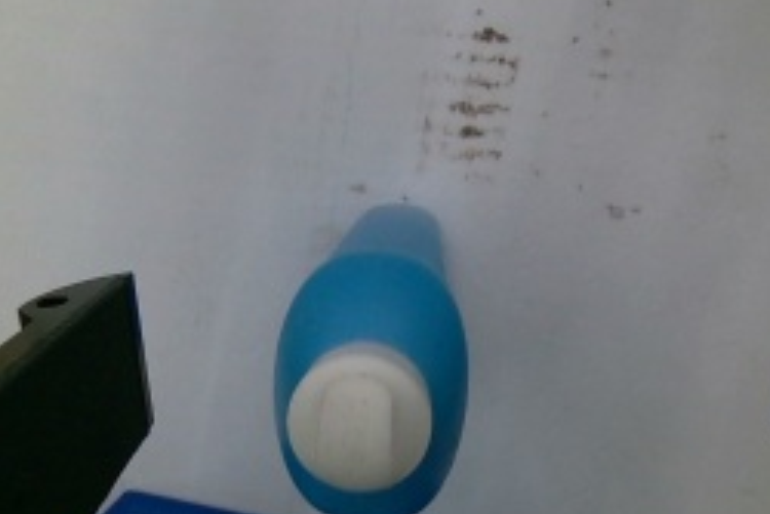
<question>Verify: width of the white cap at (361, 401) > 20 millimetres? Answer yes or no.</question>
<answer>yes</answer>
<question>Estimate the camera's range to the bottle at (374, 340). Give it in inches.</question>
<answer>about 6.4 inches</answer>
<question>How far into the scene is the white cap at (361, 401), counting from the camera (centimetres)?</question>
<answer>about 14.0 centimetres</answer>
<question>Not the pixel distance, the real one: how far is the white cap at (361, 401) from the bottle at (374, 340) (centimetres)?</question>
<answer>about 2.4 centimetres</answer>
